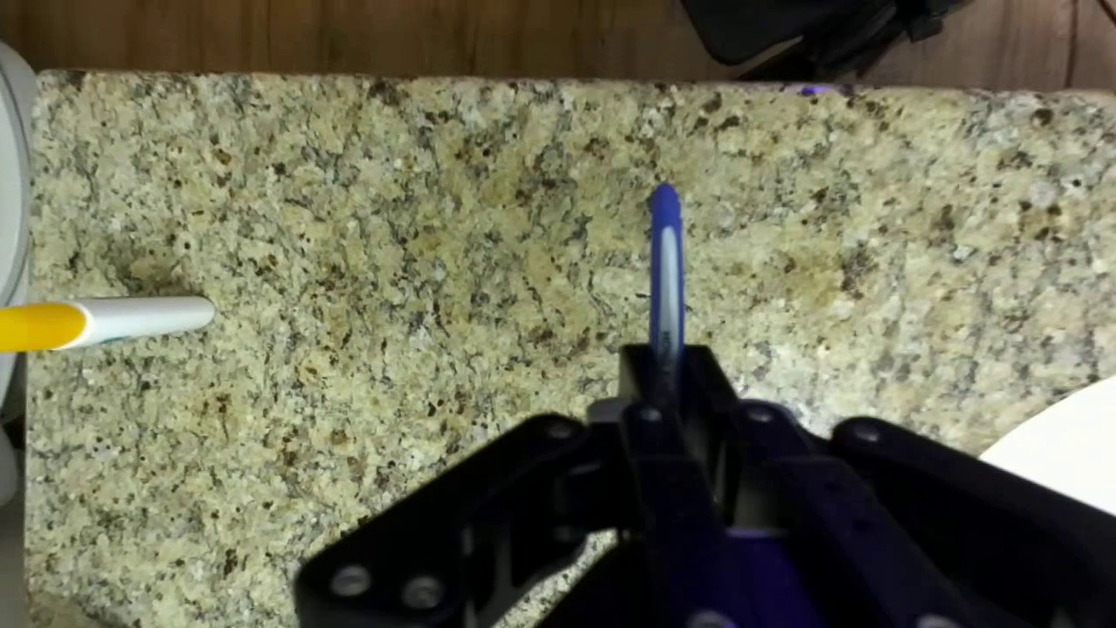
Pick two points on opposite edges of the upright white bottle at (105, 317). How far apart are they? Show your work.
Real span: about 2.1 cm
Opposite edges: (104, 298), (108, 341)
Span in the image = sqrt((108 - 104)^2 + (341 - 298)^2) = 43 px
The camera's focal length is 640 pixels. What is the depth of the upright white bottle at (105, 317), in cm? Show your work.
Distance from the camera = focal length * real span / span in the image = 640 * 2.1 / 43 = 31.3 cm
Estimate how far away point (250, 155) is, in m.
0.373
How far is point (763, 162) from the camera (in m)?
0.321
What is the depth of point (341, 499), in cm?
37.6
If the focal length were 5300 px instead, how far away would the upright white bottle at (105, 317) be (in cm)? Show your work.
Distance from the camera = focal length * real span / span in the image = 5300 * 2.1 / 43 = 258.8 cm
